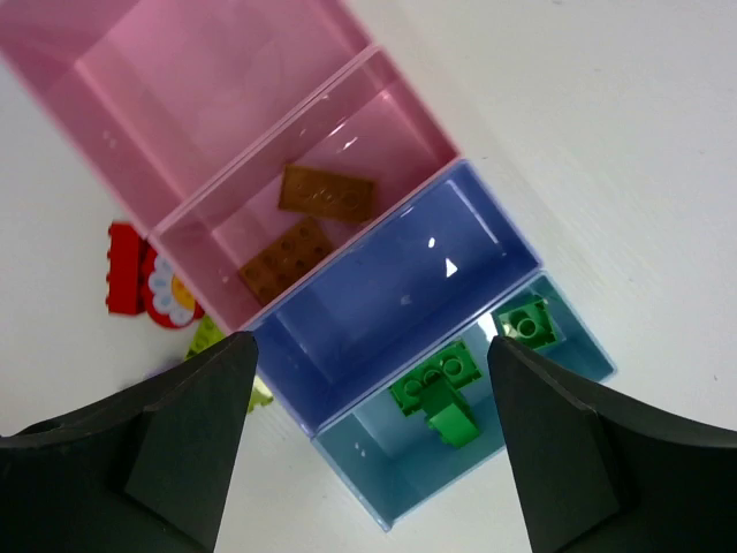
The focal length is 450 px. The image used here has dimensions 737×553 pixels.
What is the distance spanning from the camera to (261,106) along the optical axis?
31.1 cm

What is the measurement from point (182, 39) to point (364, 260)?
0.197 meters

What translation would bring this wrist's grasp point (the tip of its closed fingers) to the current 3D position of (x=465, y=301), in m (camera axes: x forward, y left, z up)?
(0.137, -0.059, 0.009)

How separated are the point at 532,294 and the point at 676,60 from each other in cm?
18.2

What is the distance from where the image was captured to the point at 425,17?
30.1cm

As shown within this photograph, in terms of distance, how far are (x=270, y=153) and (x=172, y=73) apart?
11.4 centimetres

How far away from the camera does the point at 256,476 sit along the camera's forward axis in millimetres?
349

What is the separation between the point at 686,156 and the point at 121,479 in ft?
1.193

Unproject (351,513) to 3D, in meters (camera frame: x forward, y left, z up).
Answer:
(0.350, 0.020, -0.180)

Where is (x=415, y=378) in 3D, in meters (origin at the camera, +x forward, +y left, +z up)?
(0.321, -0.027, -0.068)

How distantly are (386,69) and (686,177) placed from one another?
0.218 m

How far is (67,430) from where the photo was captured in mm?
72

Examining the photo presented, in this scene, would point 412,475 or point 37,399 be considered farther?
point 37,399

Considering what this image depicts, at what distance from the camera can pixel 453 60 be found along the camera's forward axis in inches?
11.97

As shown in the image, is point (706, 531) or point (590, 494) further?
point (590, 494)

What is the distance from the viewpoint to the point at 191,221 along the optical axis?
0.905 feet

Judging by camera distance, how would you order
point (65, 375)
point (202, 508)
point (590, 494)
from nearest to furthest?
point (590, 494) < point (202, 508) < point (65, 375)

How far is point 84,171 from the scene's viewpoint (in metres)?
0.325

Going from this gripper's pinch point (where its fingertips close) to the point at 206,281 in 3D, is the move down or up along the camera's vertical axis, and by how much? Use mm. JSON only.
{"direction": "up", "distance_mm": 22}

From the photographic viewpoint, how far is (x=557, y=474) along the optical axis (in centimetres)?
9.5

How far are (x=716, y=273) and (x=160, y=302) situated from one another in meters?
0.385

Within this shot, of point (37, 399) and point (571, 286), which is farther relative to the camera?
point (37, 399)

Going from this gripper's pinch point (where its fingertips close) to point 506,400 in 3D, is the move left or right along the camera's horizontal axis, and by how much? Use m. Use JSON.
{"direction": "right", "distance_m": 0.040}

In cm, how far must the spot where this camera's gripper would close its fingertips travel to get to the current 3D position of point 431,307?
17.9

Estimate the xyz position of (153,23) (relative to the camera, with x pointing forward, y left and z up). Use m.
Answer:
(0.307, 0.153, 0.177)

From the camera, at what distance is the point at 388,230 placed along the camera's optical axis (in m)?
0.318

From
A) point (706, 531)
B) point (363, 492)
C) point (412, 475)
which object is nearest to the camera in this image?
point (706, 531)
